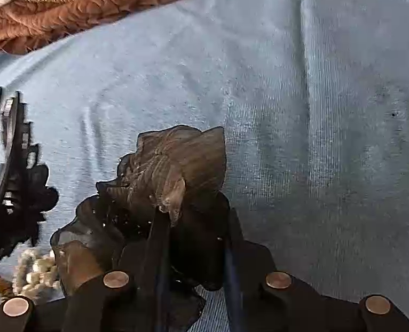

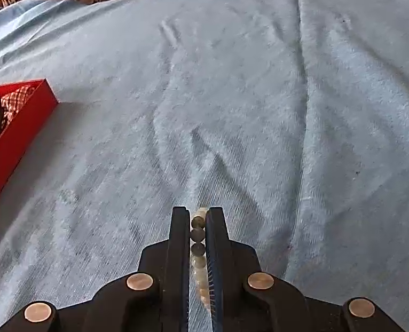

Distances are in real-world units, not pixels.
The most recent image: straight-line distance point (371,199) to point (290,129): 8.8 centimetres
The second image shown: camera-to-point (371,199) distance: 19.5 centimetres
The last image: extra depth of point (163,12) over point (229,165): 20.4 centimetres
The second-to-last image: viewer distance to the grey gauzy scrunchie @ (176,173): 11.7 centimetres
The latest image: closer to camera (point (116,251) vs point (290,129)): point (116,251)
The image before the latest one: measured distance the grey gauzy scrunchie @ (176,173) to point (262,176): 8.0 centimetres
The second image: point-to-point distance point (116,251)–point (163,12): 37.1 centimetres
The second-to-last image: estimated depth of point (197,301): 11.8 centimetres
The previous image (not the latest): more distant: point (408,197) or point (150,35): point (150,35)
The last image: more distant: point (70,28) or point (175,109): point (70,28)
